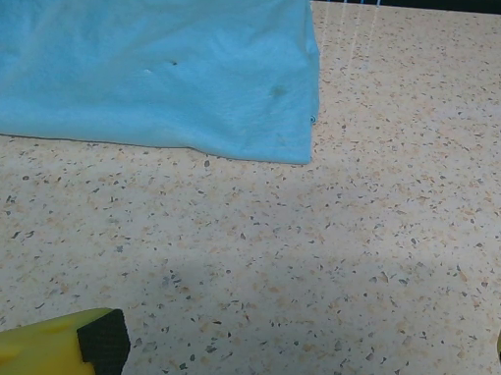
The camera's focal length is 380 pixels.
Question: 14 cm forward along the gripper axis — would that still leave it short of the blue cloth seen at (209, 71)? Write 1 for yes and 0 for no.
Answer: 1

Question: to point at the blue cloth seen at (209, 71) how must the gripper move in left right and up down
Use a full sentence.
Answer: In the wrist camera view, aligning the jaws with the blue cloth seen at (209, 71) takes a move of 6.8 cm to the left and 2.8 cm up.

